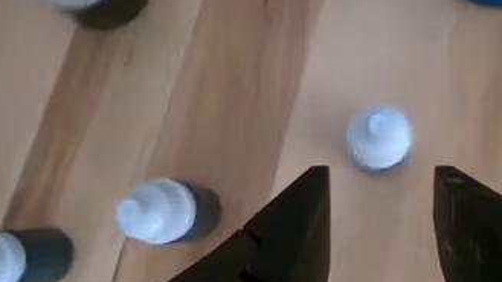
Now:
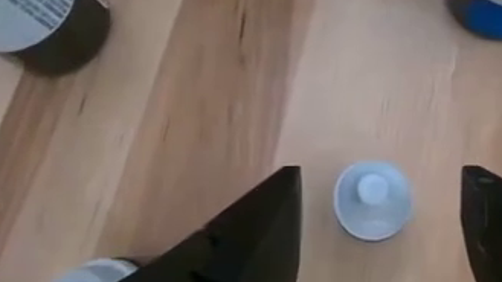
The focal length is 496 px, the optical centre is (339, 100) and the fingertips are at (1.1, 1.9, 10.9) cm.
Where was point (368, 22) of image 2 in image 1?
out of view
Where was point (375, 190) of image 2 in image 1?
[382, 126]
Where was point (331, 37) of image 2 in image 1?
out of view
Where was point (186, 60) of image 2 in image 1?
[218, 19]
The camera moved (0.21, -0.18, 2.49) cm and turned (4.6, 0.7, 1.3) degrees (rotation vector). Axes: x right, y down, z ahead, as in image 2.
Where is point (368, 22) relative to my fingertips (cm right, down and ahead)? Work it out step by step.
Same point in image 1: out of view, so can't triangulate
Estimated depth ~ 15.9 cm
Right of the camera = (x - centre x) * depth / focal length = (368 - 339) * 15.9 / 496 = 0.9 cm
Down from the camera = (y - centre y) * depth / focal length = (22 - 100) * 15.9 / 496 = -2.5 cm
Offset = (right, down, depth) - fingertips = (0.9, -2.5, 15.9) - (1.1, 1.9, 10.9) = (-0.2, -4.4, 5.0) cm
Would closing now pinch that exact spot? no
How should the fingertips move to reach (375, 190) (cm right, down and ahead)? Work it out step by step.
Same point in image 1: (382, 126)
Lens distortion: small
With the camera's turn undone = (382, 126) rotated by (-4.6, -0.7, -1.3) degrees = (377, 165)
Disparity in y = 165 - 190 = -25 px
Pixels from centre = 165 - 100 = 65 px
Depth = (focal length * move down - pixels from centre * move ahead) / disparity = (496 * (-0.18) - 65 * 2.49) / (-25) = (-89.28 - 161.85) / (-25) = -251.13 / (-25) = 10.0 cm
Right of the camera = (x - centre x) * depth / focal length = (375 - 339) * 10.0 / 496 = 0.7 cm
Down from the camera = (y - centre y) * depth / focal length = (190 - 100) * 10.0 / 496 = 1.8 cm
Offset = (right, down, depth) - fingertips = (0.7, 1.8, 10.0) - (1.1, 1.9, 10.9) = (-0.4, -0.1, -0.9) cm
Would closing now pinch that exact spot? yes
